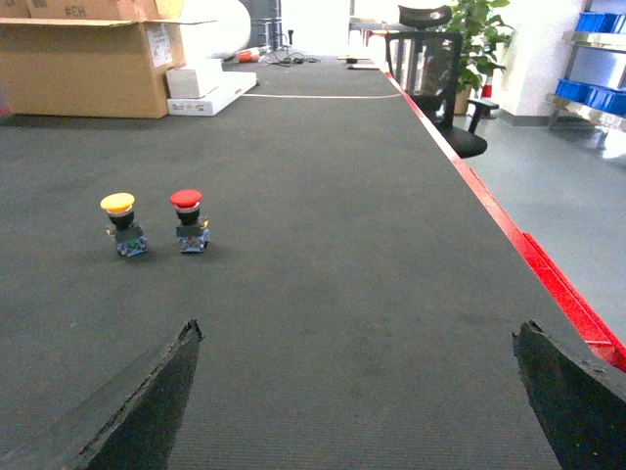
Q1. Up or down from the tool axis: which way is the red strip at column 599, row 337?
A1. down

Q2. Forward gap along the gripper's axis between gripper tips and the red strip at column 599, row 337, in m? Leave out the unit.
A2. 0.228

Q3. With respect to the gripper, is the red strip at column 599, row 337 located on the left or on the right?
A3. right

